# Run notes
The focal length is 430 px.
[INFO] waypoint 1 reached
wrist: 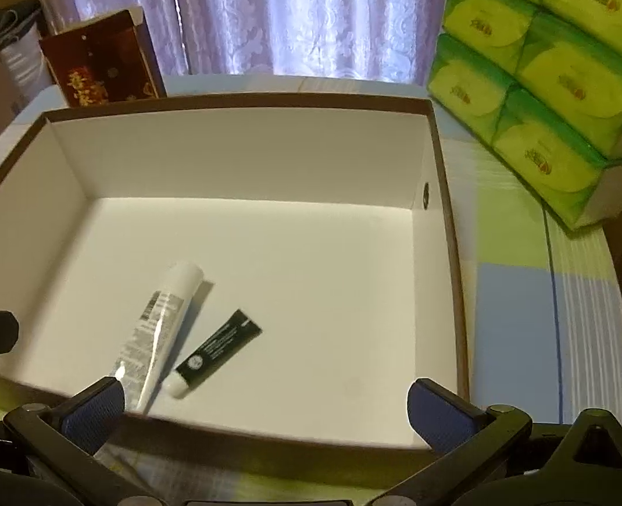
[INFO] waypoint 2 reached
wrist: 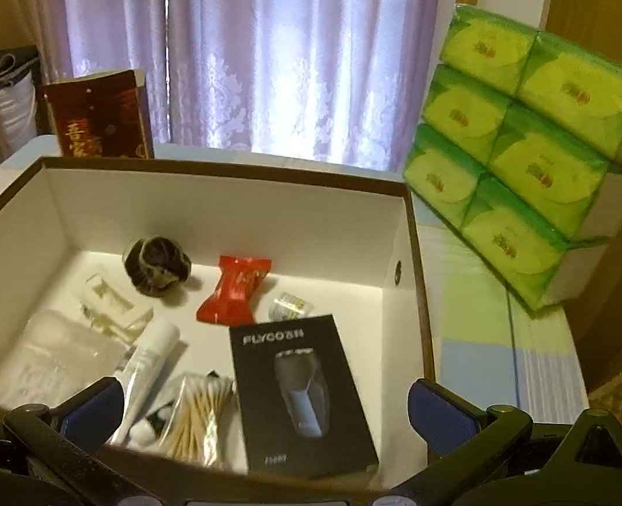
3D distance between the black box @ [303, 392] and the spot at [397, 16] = 122.2 cm.
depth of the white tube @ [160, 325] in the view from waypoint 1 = 30.6 cm.
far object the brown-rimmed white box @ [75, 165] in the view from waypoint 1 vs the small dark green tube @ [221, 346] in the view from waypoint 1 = The brown-rimmed white box.
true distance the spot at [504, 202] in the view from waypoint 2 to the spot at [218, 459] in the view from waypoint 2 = 36.5 cm.
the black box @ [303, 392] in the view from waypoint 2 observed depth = 27.8 cm.
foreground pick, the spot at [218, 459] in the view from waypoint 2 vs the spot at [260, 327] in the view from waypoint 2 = The spot at [218, 459] in the view from waypoint 2.
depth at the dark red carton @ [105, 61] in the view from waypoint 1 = 38.4 cm.
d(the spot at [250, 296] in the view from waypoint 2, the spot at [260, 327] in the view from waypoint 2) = 6.9 cm.
